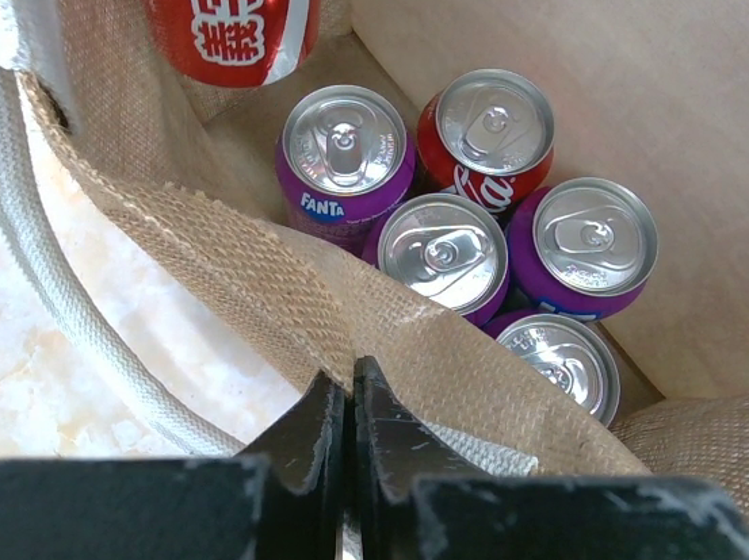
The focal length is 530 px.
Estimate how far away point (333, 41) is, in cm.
35.1
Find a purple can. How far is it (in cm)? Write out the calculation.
Pixel: (344, 146)
Edges: (281, 138), (407, 190)
Span in the image = √((407 - 281)² + (190 - 138)²) = 136 px
True span ≈ 6.0 cm
Distance from the camera = focal length · true span / span in the image = 530 · 6.0 / 136 = 23.4 cm
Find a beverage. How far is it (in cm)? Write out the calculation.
Pixel: (440, 244)
Edges: (388, 216), (506, 281)
Span in the image = √((506 - 388)² + (281 - 216)²) = 135 px
True span ≈ 5.6 cm
Distance from the camera = focal length · true span / span in the image = 530 · 5.6 / 135 = 22.0 cm
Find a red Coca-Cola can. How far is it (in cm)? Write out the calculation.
Pixel: (485, 131)
Edges: (423, 113), (552, 162)
Span in the image = √((552 - 423)² + (162 - 113)²) = 138 px
True span ≈ 6.3 cm
Distance from the camera = focal length · true span / span in the image = 530 · 6.3 / 138 = 24.2 cm
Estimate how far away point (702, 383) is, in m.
0.272
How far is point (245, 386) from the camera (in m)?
0.316
